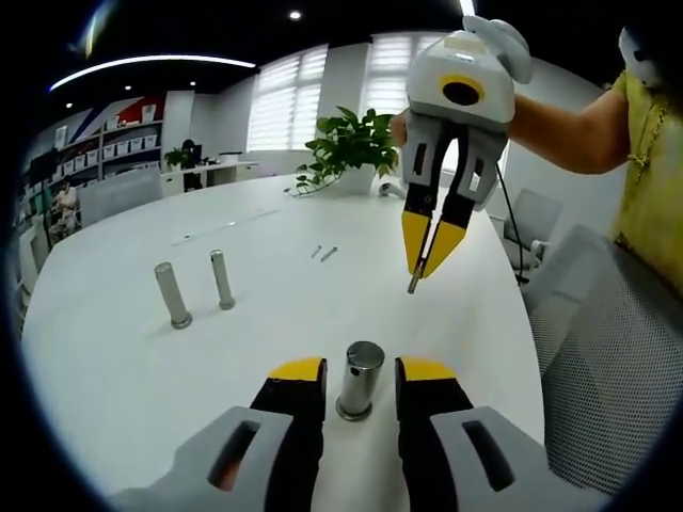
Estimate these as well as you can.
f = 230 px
the surface at (231, 162) camera depth: 112.9 inches
distance camera to the surface at (190, 286): 9.0 inches
the surface at (445, 136) camera depth: 5.8 inches
depth reading for the surface at (177, 156): 81.1 inches
the surface at (284, 349) z-depth: 7.0 inches
